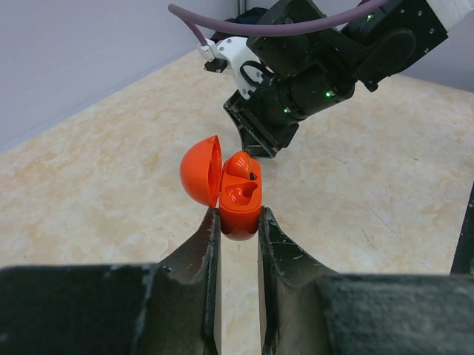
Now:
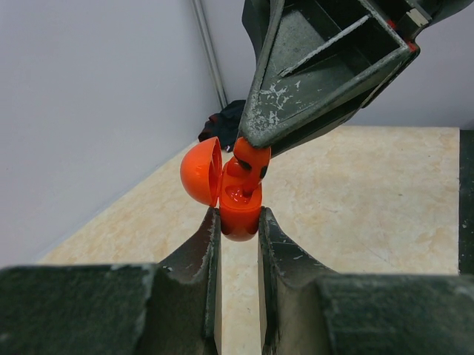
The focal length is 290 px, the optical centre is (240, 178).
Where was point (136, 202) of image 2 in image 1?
[128, 104]
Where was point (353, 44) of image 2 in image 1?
moved
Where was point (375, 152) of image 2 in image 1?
[399, 106]
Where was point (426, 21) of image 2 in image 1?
moved
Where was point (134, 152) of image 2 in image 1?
[131, 45]
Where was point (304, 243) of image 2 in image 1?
[307, 189]
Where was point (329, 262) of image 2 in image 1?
[329, 214]
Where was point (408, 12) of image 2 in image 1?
moved
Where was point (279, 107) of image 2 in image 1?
moved
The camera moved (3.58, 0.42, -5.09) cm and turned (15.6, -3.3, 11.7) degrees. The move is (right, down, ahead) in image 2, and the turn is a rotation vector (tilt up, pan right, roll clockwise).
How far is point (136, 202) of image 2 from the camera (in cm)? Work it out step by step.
Same point in image 1: (128, 104)
Lens distortion: small
With the camera's turn undone = (128, 104) rotated by (-15.6, 3.3, -11.7) degrees = (145, 206)
Disparity in x = 145 − 136 = 9 px, too small to triangulate
Depth by eye ≈ 70.5 cm
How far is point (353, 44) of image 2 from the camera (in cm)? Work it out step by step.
Same point in image 1: it moved, so can't triangulate
Depth by eye ≈ 13.4 cm
